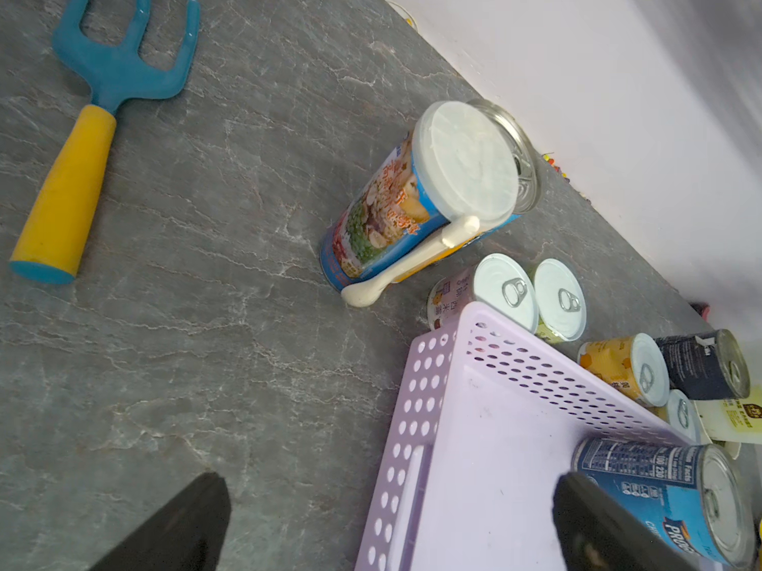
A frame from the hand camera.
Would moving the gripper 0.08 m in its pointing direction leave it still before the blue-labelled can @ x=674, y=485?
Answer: yes
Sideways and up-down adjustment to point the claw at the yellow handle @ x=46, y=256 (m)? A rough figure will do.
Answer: 0.17 to the left; 0.03 up
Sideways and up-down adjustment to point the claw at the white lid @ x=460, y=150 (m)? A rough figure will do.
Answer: 0.04 to the right; 0.07 up
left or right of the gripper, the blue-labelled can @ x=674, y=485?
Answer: right
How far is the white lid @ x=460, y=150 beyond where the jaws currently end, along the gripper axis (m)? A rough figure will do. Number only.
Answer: 0.12
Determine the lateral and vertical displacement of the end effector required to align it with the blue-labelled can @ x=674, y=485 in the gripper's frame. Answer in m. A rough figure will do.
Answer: 0.24 to the right; 0.17 down
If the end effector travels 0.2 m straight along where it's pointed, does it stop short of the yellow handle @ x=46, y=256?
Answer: no
